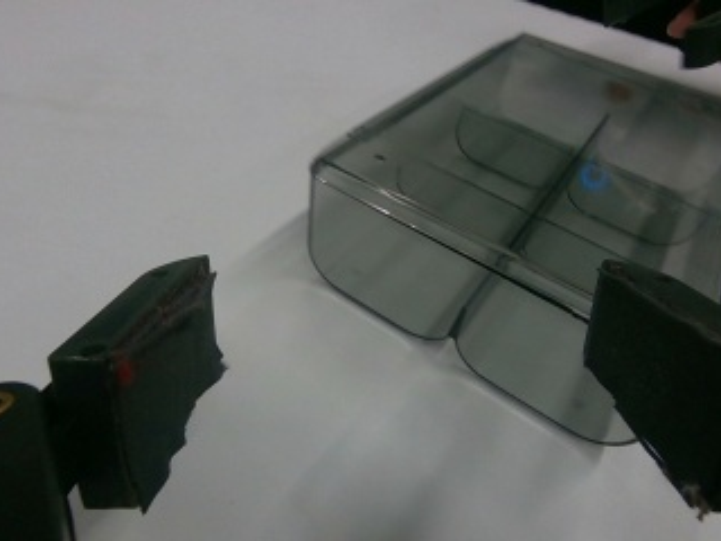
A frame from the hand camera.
(1) How far is pixel column 704, row 409 away from the box at pixel column 544, row 226?
Solution: They're about 158mm apart.
(2) Checking: how far is pixel column 408, row 46 from pixel column 697, row 240?
Solution: Roughly 240mm.
(3) The box at pixel column 544, row 226 closer than 500mm to the lens? Write 1 for yes and 0 for no.
Solution: 1
(4) Based on this photo, what's the distance between pixel column 571, row 501 and pixel column 719, row 355?
Solution: I'd say 88mm.
